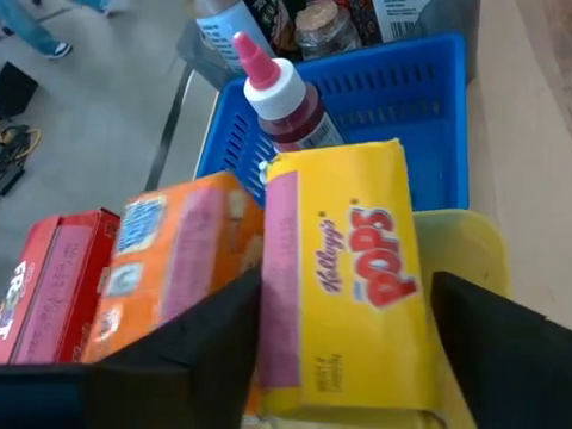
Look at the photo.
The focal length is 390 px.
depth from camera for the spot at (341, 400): 7.7 cm.
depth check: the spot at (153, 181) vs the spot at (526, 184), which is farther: The spot at (153, 181).
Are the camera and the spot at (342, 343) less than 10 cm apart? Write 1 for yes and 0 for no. 1
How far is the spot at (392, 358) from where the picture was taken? 7.7 cm.
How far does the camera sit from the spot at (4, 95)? 263.5 cm.
